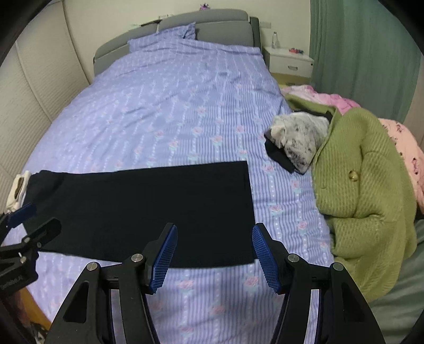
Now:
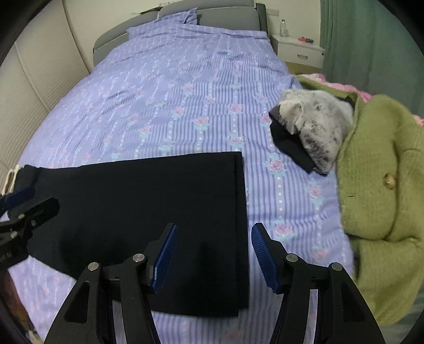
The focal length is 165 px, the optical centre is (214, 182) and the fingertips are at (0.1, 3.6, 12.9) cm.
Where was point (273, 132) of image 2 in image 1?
[266, 147]
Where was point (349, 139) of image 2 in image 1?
[322, 148]
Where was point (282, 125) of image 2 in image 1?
[272, 142]
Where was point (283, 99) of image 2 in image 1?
[273, 124]
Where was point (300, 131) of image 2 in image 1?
[284, 146]
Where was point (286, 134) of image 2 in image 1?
[275, 148]
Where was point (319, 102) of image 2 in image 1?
[298, 124]
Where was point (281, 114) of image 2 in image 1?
[272, 135]
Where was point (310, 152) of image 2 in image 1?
[291, 159]
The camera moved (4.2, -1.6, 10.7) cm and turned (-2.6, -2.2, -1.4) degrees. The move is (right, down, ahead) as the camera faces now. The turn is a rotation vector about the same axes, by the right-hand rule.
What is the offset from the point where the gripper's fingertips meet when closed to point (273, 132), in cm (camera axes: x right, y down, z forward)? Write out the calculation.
Match in image 1: (266, 147)
Lens distortion: small
Without the rotation = (266, 147) rotated by (2.6, 2.2, 1.4) degrees = (275, 140)
Disparity in y = 140 - 132 = 8 px, too small to triangulate
Depth ≈ 20.5 cm
Right of the camera ≈ 8.0 cm
Down from the camera ≈ -6.7 cm
Offset = (right, down, depth) - fingertips = (8.0, -6.7, 20.5) - (0.1, 3.6, 12.9) = (7.9, -10.3, 7.6) cm
Between the fingers? no
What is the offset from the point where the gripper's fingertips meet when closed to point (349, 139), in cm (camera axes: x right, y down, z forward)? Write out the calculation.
Match in image 1: (322, 148)
Lens distortion: too large to triangulate
Depth ≈ 19.7 cm
Right of the camera ≈ 22.4 cm
Down from the camera ≈ -7.1 cm
Offset = (right, down, depth) - fingertips = (22.4, -7.1, 19.7) - (0.1, 3.6, 12.9) = (22.3, -10.7, 6.8) cm
Between the fingers? no
